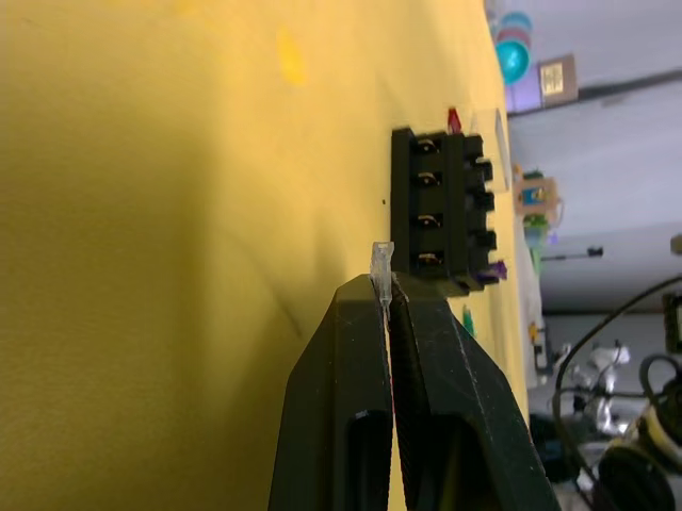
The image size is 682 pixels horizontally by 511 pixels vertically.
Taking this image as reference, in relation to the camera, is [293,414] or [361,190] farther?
[361,190]

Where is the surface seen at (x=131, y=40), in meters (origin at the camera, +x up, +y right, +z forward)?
(0.036, -0.035, 0.070)

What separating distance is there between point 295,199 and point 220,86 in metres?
0.033

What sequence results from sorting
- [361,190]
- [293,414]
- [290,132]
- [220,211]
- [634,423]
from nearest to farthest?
[293,414]
[220,211]
[290,132]
[361,190]
[634,423]

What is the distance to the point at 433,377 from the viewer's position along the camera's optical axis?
0.061m

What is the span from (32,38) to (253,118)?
0.045 m

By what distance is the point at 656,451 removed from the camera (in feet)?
1.107

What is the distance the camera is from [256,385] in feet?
0.281

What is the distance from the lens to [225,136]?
8.8 centimetres

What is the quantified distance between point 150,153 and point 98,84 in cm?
1.3

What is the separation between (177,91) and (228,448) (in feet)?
0.223

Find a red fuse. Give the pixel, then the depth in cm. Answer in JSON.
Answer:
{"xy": [455, 118], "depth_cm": 27.3}

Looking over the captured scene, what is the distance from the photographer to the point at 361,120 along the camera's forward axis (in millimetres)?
150

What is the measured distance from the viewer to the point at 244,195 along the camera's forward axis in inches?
3.57

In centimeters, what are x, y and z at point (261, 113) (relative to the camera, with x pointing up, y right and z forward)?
(3.3, -1.8, 9.9)

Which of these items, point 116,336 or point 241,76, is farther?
point 241,76

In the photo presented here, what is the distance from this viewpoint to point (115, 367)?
62 mm

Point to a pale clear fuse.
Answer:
[382,266]

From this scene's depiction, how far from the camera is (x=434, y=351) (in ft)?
0.212
